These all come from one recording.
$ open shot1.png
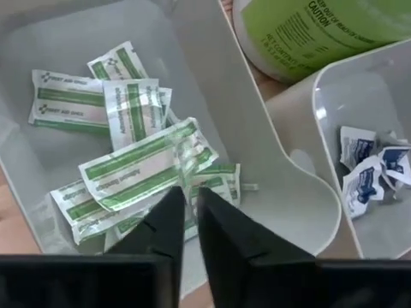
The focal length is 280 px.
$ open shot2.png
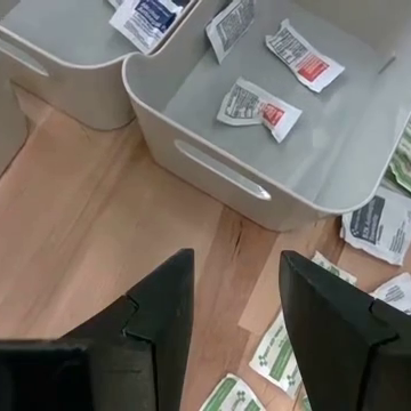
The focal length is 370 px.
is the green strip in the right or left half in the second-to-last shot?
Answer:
left
